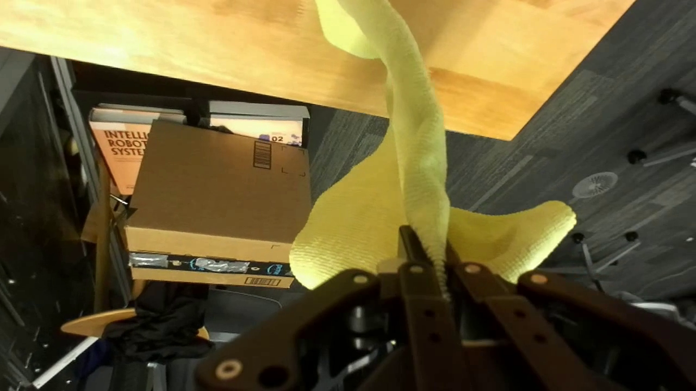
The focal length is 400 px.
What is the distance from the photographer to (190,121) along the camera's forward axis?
0.870 meters

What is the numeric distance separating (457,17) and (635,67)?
161.8cm

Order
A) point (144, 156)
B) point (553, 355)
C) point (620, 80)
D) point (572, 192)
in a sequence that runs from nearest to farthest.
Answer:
1. point (553, 355)
2. point (144, 156)
3. point (620, 80)
4. point (572, 192)

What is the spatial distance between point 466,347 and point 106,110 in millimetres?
938

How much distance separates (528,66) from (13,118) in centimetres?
119.4

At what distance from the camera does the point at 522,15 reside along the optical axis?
34.7 cm

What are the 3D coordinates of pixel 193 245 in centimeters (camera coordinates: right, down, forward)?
(-28.8, 8.8, 73.5)

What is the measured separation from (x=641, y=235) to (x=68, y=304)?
333.9 centimetres

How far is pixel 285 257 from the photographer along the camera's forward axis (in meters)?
0.810

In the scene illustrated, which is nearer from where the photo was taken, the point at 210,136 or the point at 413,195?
the point at 413,195

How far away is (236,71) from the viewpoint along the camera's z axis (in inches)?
14.44

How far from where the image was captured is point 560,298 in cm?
11.1

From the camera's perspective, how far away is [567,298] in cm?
11.0

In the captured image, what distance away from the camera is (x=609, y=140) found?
74.06 inches

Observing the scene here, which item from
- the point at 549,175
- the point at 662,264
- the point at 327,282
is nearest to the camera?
the point at 327,282

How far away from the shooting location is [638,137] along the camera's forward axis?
1.884 meters

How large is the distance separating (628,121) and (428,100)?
80.30 inches

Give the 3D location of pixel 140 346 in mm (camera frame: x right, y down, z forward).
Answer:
(-572, 406, 1091)

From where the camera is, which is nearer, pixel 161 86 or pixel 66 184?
pixel 161 86

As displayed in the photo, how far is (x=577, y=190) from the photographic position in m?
2.196

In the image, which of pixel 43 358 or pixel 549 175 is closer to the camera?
pixel 43 358

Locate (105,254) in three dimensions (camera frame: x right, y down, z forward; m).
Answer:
(-0.764, 0.177, 1.246)

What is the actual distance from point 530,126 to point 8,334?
2.009 m
